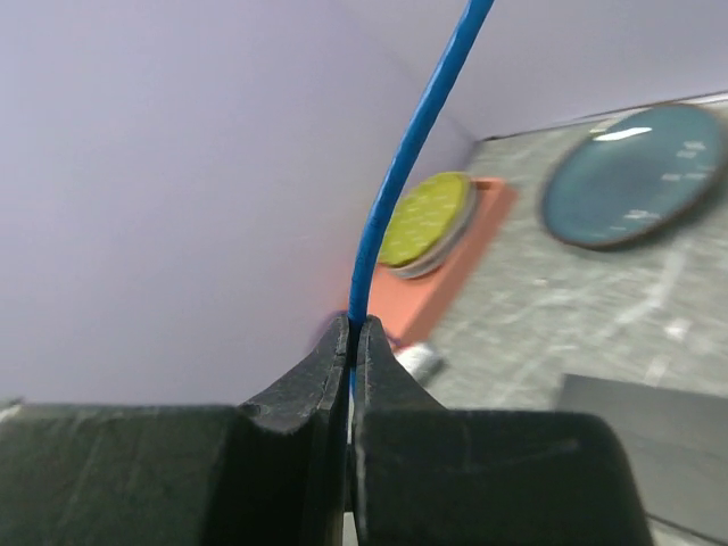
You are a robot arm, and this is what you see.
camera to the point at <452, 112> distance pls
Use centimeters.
89.8 centimeters
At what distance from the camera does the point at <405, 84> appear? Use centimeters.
85.5 centimeters
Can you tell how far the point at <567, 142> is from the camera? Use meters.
0.696 meters
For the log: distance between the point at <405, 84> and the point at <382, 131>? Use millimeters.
102 millimeters
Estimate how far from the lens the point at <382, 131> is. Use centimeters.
85.0 centimeters
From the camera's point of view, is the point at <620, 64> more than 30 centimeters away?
yes
